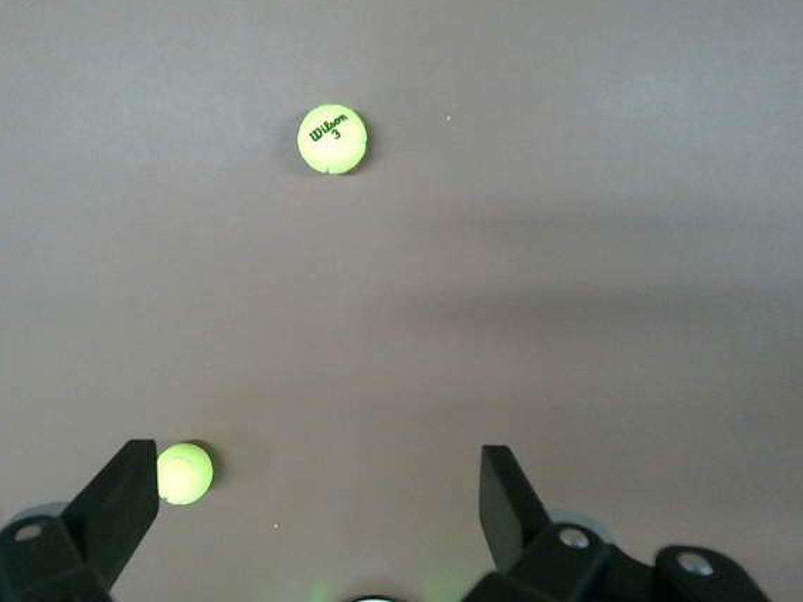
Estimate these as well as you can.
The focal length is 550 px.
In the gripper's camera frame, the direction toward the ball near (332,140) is up.
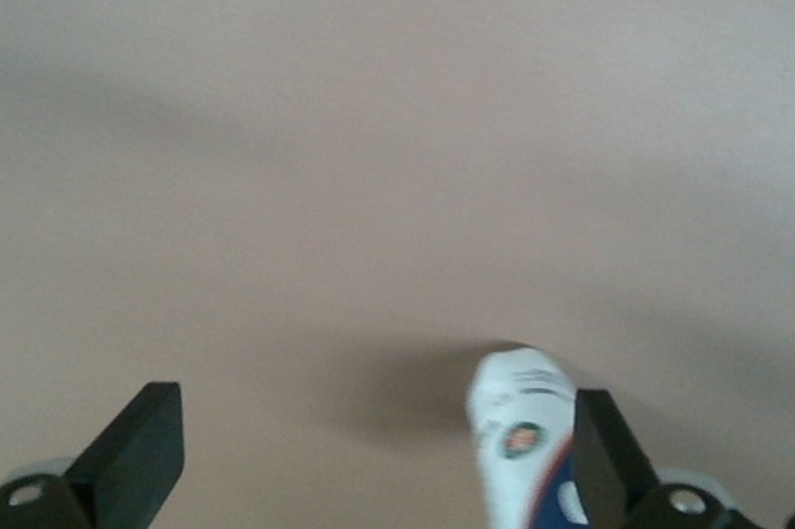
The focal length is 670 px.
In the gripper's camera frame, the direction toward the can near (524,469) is down.
